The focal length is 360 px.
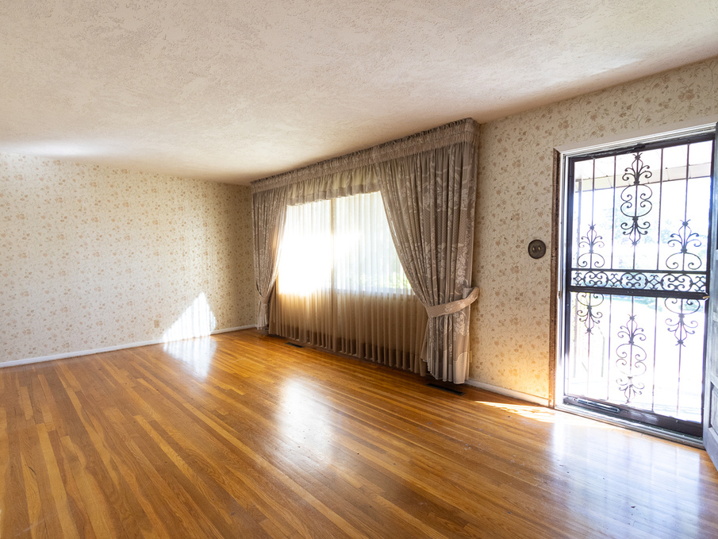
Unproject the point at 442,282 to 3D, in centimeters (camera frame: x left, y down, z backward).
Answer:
(-85, 14, -370)

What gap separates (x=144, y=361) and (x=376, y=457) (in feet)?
12.1

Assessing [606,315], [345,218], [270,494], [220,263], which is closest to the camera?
[270,494]

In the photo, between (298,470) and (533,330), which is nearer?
(298,470)

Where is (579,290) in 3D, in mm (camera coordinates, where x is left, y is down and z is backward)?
(-1902, 178, -3153)

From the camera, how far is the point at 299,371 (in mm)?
4225

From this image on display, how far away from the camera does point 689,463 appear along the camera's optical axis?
2350mm

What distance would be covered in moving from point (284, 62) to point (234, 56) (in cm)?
31

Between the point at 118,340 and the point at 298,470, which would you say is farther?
the point at 118,340

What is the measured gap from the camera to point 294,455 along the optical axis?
96.4 inches

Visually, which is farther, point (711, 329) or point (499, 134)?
point (499, 134)

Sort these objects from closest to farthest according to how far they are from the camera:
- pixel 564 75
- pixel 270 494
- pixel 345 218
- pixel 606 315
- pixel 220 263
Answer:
pixel 270 494, pixel 564 75, pixel 606 315, pixel 345 218, pixel 220 263

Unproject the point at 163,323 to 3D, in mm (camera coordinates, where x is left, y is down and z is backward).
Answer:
(3126, 863, -5731)

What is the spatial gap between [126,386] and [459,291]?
11.8ft

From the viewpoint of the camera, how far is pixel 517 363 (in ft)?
11.1

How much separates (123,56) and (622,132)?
3.54 meters

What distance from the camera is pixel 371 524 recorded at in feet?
5.96

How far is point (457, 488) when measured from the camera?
2.09 meters

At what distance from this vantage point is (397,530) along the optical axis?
5.81ft

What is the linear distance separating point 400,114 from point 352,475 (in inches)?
116

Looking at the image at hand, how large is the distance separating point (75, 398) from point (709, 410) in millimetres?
5175

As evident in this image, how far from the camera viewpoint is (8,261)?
14.6ft

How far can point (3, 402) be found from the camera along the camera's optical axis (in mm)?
3378
